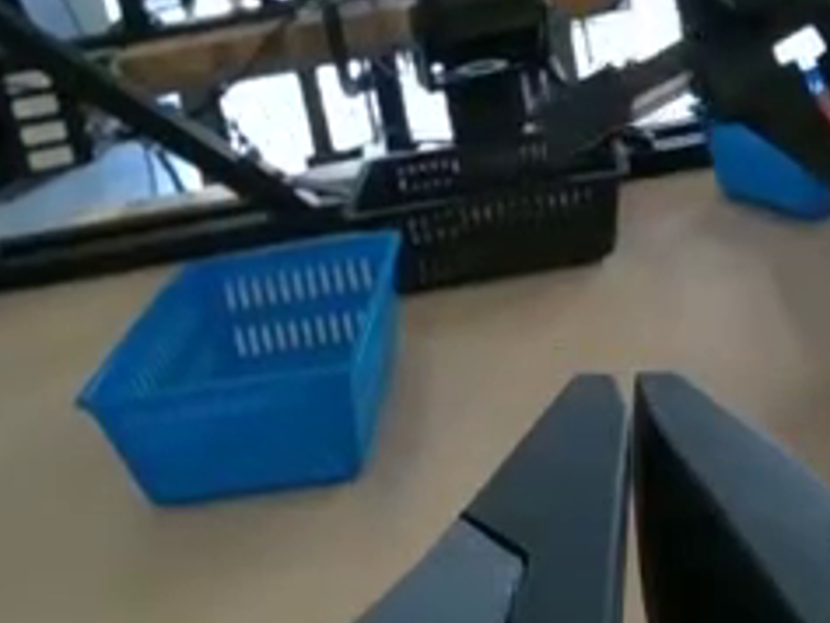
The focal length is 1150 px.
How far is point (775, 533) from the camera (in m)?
0.072
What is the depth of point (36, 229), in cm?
80.3
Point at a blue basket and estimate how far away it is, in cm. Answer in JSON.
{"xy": [239, 386], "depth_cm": 44.5}
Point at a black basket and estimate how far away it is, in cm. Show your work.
Position in the image: (502, 215)
Opposite edges: (390, 227), (618, 191)
Size in the image = √((618 − 390)² + (227 − 191)²) = 231 px
Physical size ≈ 13.4 cm
Distance = focal length × physical size / size in the image = 1150 × 13.4 / 231 = 66.7 cm
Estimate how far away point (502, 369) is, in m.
0.546
